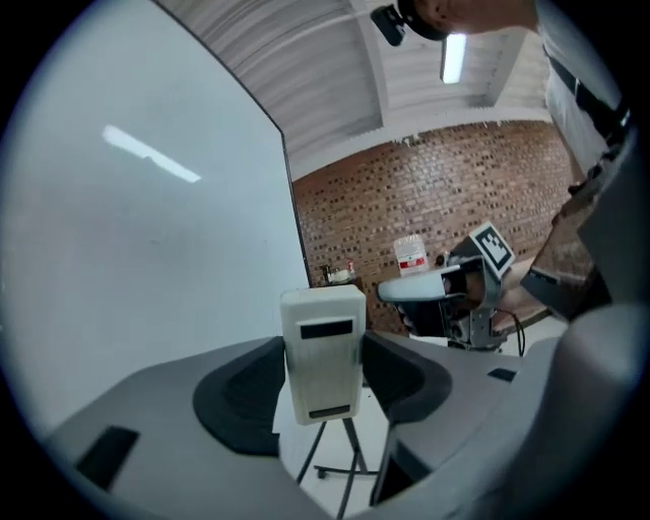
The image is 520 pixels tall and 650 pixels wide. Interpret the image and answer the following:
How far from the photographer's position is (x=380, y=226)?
5.494 ft

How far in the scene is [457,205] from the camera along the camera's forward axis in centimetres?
135.2

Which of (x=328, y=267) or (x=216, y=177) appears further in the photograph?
(x=328, y=267)

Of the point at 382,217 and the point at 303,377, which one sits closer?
the point at 303,377

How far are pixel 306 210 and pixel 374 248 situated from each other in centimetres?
105.2

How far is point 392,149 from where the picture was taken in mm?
1598

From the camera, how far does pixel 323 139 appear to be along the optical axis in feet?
6.643

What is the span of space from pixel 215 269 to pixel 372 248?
167.1 cm

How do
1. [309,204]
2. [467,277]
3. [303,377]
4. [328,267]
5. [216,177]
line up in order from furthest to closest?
[309,204] → [328,267] → [216,177] → [467,277] → [303,377]

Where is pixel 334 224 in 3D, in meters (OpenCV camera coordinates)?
(0.109, -0.382, 1.888)

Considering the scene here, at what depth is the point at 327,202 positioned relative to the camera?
193.3 cm

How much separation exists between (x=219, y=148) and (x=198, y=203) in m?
0.137

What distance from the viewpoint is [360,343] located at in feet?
0.315

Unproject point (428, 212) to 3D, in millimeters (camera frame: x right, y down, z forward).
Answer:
(1125, -471, 1477)

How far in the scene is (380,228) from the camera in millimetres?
1675

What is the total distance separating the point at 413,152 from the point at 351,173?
81.6 cm

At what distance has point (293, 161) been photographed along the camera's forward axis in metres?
2.192

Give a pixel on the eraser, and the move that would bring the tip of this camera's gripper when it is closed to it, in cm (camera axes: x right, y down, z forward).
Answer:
[323,350], offset (-1.0, 1.1, -1.7)
